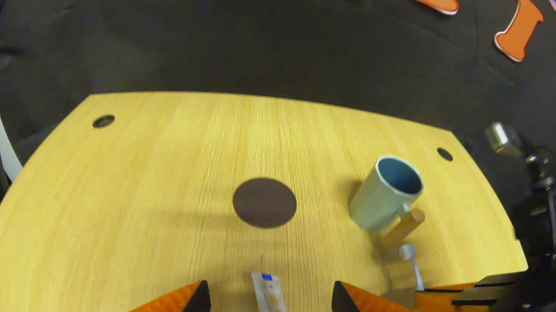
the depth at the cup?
0.260 meters
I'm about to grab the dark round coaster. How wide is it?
0.089 meters
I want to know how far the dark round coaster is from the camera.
0.330 meters
